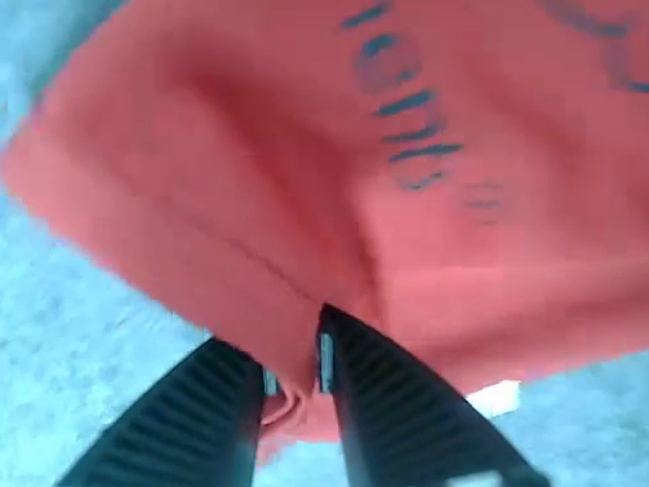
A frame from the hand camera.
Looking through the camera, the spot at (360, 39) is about 4.7 inches away.
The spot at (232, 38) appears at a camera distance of 4.6 inches.
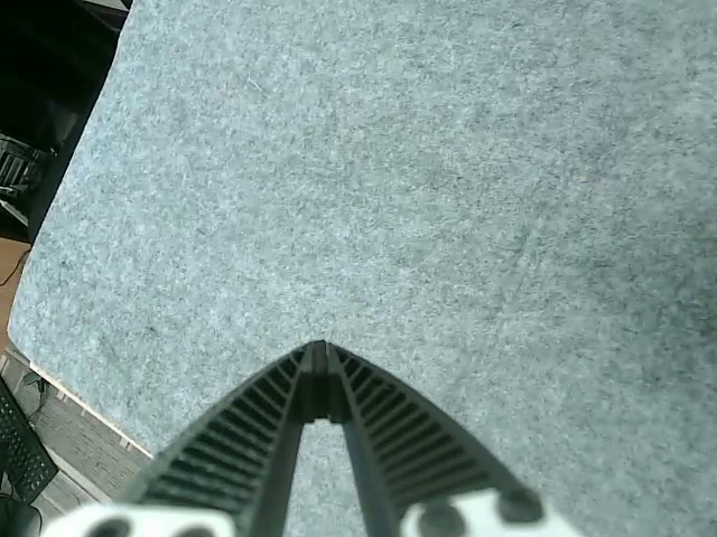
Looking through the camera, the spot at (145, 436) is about 14.5 inches away.
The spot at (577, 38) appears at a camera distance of 12.2 inches.
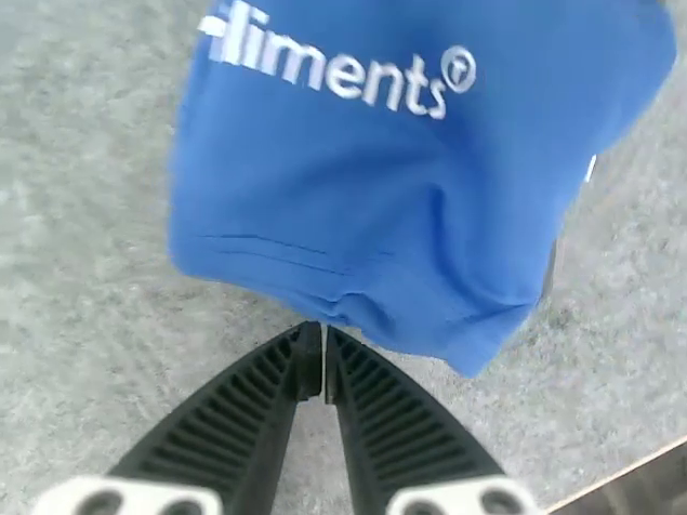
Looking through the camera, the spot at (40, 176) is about 9.4 inches away.
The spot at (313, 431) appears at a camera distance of 10.5 inches.
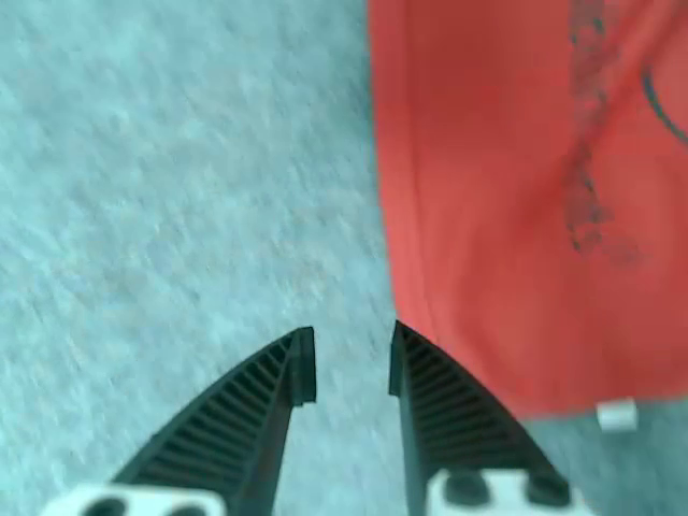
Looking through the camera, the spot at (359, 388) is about 9.1 inches away.
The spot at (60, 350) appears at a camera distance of 9.7 inches.
